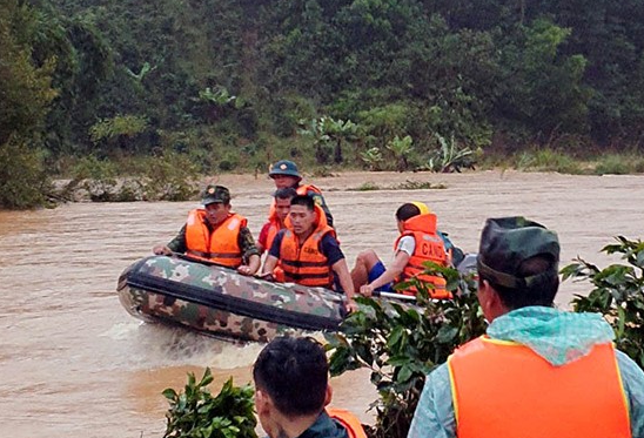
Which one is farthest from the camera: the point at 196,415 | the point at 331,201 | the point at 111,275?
the point at 331,201

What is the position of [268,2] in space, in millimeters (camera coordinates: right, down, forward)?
(-2088, -8442, 44178)

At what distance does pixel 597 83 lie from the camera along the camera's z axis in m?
44.1

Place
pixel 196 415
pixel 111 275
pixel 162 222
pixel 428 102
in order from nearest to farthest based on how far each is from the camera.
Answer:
pixel 196 415
pixel 111 275
pixel 162 222
pixel 428 102

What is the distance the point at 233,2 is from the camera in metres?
44.2

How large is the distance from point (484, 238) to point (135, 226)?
16376 millimetres

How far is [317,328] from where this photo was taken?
7871 mm

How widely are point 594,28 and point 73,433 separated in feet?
130

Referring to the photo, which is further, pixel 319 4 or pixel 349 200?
pixel 319 4

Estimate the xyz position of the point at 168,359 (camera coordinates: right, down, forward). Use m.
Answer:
(-1.14, 1.05, 8.48)

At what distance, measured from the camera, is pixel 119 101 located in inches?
1524

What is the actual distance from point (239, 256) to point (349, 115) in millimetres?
31311

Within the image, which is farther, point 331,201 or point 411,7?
point 411,7

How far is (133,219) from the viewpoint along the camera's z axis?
764 inches

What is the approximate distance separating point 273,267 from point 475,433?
20.9 ft

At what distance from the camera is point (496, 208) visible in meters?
20.5

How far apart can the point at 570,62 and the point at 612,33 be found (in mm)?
3741

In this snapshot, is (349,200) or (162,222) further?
(349,200)

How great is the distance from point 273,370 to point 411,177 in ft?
93.0

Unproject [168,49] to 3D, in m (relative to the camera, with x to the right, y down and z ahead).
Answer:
(-5.57, -6.15, 41.15)

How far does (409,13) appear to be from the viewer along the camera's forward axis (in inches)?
1653

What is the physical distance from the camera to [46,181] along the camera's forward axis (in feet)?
76.4

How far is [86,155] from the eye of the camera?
34.7 m
